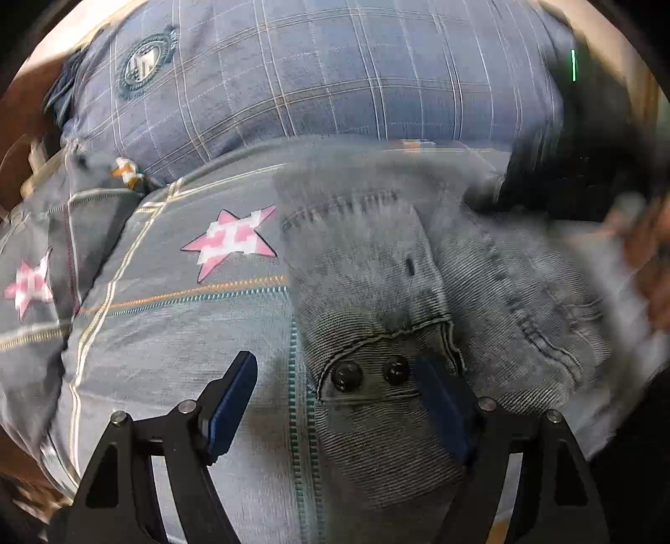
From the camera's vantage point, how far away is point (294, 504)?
0.101 m

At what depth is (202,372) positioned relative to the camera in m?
0.149

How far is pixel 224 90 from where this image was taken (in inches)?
11.68

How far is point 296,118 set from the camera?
349 millimetres

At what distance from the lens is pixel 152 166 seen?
0.349 meters

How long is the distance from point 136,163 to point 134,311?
34.4cm

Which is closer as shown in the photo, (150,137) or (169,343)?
(169,343)

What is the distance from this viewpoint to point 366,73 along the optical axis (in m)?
0.307

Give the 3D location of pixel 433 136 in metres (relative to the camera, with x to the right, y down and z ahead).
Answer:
(0.182, -0.276, 0.389)

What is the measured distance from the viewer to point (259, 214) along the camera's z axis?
0.243 m

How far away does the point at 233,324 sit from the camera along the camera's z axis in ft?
0.553

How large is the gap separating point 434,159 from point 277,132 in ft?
0.821

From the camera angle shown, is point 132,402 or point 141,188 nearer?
point 132,402

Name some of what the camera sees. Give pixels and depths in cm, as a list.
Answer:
- grey bedspread (168, 335): 16.8 cm

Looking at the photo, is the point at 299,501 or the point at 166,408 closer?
the point at 299,501

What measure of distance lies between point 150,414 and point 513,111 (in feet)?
2.273

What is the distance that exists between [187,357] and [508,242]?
0.792 ft

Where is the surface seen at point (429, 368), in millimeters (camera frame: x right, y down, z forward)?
(39, 33, 96)
